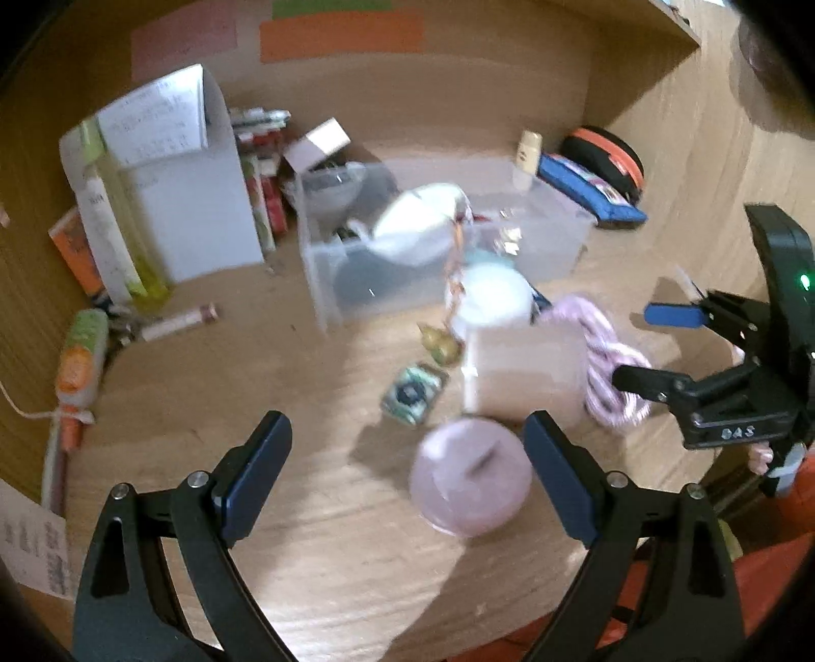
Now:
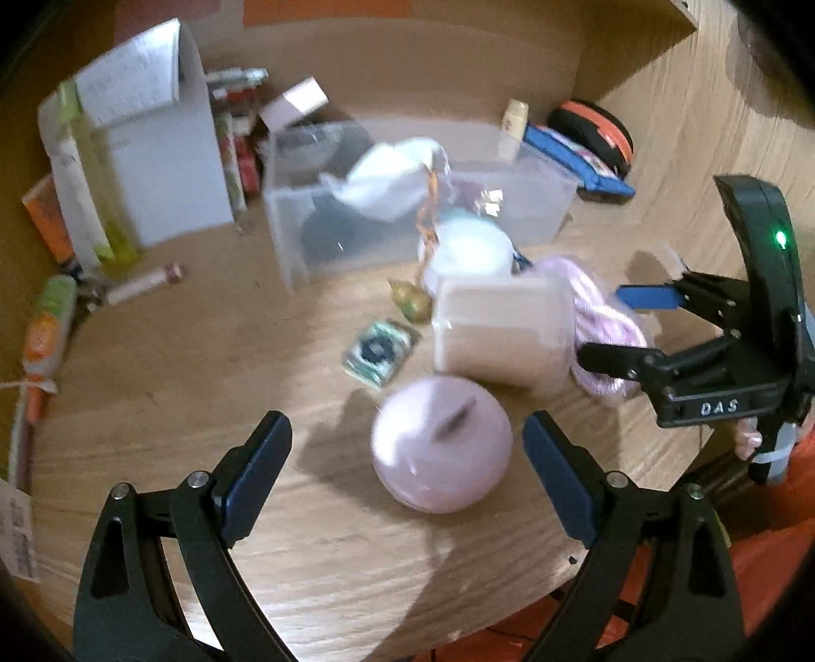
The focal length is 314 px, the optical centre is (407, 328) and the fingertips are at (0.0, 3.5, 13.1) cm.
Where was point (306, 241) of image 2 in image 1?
[340, 288]
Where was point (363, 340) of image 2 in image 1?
[398, 385]
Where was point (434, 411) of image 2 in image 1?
[463, 447]
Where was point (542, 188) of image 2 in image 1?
[558, 229]
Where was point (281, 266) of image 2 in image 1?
[317, 312]
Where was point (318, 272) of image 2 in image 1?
[350, 317]
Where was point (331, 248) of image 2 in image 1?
[363, 294]
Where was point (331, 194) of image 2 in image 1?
[364, 248]
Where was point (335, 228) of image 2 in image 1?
[366, 275]
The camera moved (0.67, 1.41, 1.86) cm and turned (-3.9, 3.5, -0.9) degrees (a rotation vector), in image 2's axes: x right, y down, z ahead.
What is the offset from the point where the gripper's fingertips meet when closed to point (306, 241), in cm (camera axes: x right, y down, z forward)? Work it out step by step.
Same point in image 1: (340, 288)
Lens distortion: too large to triangulate
Estimated depth ≈ 19.0 cm
Right of the camera ≈ -6.5 cm
Down from the camera ≈ -5.7 cm
From the fingertips = (right, down, depth) - fingertips = (-6.5, -5.7, 19.0) - (0.0, 3.5, 13.1) = (-6.5, -9.2, 5.9) cm
Between the fingers? no
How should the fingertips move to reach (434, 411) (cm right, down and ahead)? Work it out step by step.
Same point in image 1: (463, 447)
Lens distortion: too large to triangulate
Estimated depth ≈ 12.1 cm
Right of the camera = (x - centre x) · depth / focal length = (434 - 407) · 12.1 / 314 = 1.0 cm
Down from the camera = (y - centre y) · depth / focal length = (411 - 328) · 12.1 / 314 = 3.2 cm
From the fingertips = (right, down, depth) - fingertips = (1.0, 3.2, 12.1) - (0.0, 3.5, 13.1) = (1.0, -0.3, -1.0) cm
Between the fingers? yes
